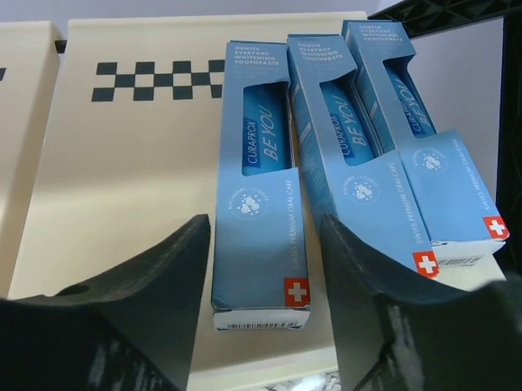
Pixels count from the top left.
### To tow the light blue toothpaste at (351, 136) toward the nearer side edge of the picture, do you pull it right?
Yes

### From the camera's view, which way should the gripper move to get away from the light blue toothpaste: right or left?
Left

